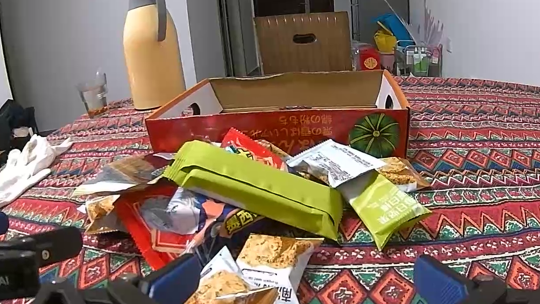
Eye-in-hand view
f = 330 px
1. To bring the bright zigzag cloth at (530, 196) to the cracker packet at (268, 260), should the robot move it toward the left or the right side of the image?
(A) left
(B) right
(A)
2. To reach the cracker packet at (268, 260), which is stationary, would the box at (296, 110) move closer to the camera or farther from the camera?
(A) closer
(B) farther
(A)
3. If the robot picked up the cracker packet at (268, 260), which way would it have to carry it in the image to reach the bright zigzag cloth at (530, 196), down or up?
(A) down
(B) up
(B)
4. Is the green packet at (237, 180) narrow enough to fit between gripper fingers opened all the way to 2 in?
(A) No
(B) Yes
(B)
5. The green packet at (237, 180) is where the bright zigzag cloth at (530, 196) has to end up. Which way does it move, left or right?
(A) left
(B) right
(A)
